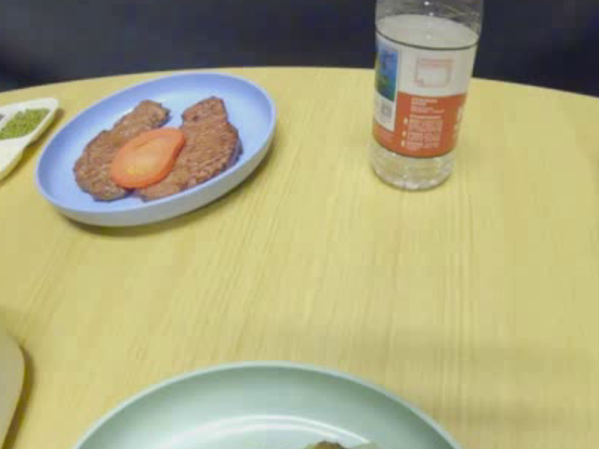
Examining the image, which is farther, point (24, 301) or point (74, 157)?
point (74, 157)

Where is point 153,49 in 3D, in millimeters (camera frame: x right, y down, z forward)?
(-207, -296, 625)

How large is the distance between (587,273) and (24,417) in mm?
376

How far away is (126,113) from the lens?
44.3cm

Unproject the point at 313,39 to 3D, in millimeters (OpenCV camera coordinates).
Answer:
(18, -287, 596)

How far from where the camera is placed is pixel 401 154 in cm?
33.0

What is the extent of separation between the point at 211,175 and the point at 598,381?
0.308 meters

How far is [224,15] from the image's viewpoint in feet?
1.913

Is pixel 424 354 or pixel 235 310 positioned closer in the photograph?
pixel 424 354

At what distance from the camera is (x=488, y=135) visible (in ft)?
1.337

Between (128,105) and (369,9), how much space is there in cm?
33.2

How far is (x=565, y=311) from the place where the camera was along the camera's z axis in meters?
0.259

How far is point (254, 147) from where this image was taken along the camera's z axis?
38.4cm

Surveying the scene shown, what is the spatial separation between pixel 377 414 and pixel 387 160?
0.210m

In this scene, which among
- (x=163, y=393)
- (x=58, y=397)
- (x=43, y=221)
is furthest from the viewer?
(x=43, y=221)

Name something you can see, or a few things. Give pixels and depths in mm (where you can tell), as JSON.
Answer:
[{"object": "blue plate", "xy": [248, 132], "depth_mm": 403}, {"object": "wooden worktop", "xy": [530, 307], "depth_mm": 265}, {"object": "water bottle", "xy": [426, 46]}]

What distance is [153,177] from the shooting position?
0.349 meters

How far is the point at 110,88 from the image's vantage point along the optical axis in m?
0.527
